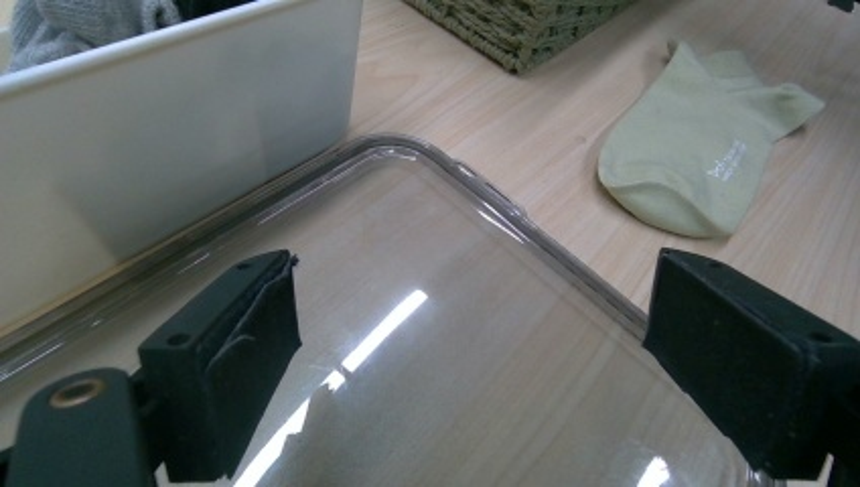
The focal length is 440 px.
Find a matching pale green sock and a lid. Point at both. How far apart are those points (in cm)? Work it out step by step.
Matching pale green sock: at (684, 153), depth ≈ 23.6 cm
Lid: at (473, 378), depth ≈ 14.8 cm
Gap across the image ≈ 15.5 cm
Depth gap = 23.6 - 14.8 = 8.8 cm
Total distance = sqrt(gap across the image^2 + depth gap^2) = sqrt(15.5^2 + 8.8^2) = 17.8 cm
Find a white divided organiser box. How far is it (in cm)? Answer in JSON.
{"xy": [163, 120], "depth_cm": 11.8}
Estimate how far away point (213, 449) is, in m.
0.065
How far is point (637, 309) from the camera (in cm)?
17.3
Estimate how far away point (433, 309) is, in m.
0.160
